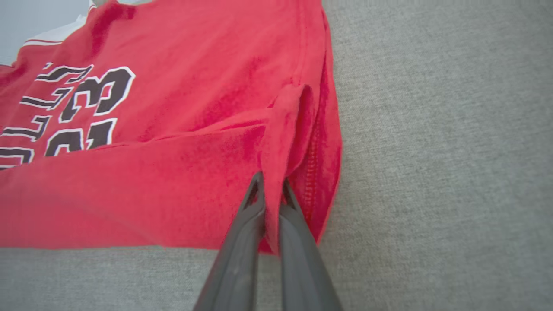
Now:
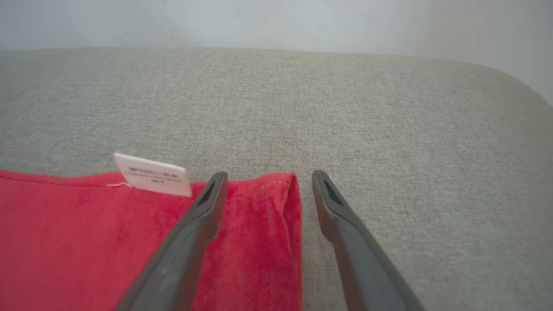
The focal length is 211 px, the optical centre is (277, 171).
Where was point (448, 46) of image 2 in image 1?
out of view
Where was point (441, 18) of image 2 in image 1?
out of view
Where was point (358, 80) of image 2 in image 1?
out of view
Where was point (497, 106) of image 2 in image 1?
out of view
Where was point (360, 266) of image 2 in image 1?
on the gripper
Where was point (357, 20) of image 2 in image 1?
out of view
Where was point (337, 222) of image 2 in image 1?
on the gripper
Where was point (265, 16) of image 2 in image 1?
out of view
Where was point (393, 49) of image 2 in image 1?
out of view
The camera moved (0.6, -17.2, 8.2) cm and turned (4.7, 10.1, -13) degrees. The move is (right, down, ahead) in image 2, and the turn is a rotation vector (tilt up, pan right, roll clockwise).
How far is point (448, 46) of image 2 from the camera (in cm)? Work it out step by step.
In image 1: out of view, so can't triangulate
Estimated depth ≈ 35.6 cm
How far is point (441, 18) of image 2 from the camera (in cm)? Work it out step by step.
In image 1: out of view, so can't triangulate
Estimated depth ≈ 32.5 cm
